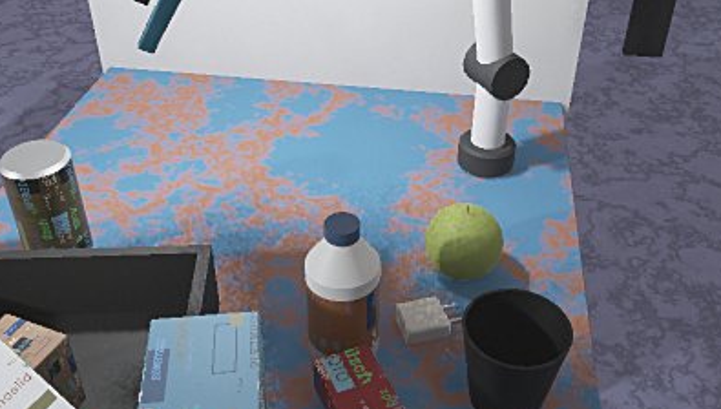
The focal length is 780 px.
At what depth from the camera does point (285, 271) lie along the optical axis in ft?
2.65

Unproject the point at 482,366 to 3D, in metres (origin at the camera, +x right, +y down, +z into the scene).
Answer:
(0.096, 0.126, 0.612)

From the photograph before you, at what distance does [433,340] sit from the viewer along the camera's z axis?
732 mm

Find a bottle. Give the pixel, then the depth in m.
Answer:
(342, 289), 0.645 m

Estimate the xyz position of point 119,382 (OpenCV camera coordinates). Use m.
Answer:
(-0.209, 0.154, 0.690)

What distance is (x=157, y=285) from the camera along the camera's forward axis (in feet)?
2.42

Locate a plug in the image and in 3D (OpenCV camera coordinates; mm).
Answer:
(424,320), at (60, 107, 725)

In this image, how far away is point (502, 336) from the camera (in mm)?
684

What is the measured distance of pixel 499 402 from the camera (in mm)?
633

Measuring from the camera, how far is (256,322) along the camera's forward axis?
0.46 m

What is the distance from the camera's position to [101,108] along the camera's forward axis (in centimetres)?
106.7

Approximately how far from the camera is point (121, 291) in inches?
29.15
